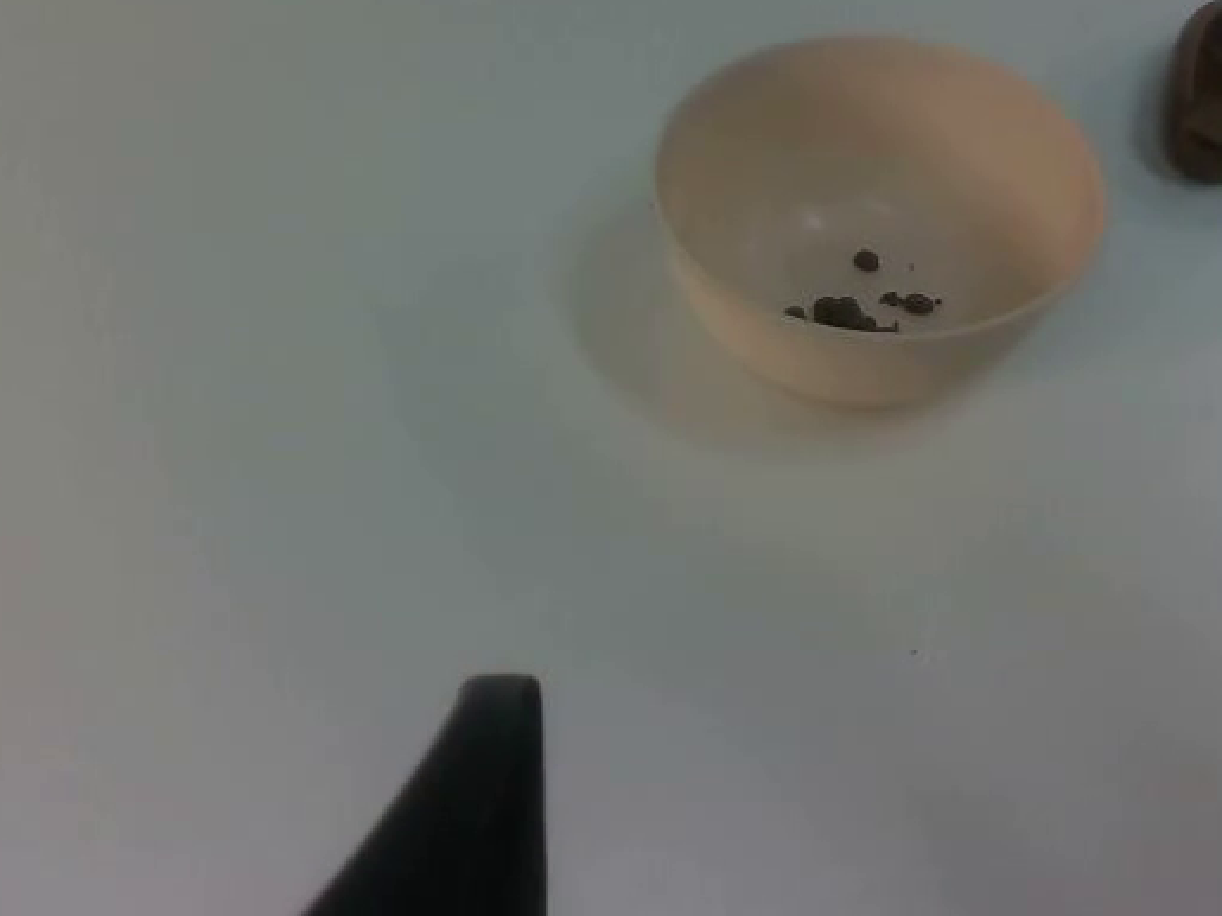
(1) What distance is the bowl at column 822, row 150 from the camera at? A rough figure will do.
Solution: Close to 54 centimetres.
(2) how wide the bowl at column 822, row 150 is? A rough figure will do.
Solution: Somewhere near 14 centimetres.
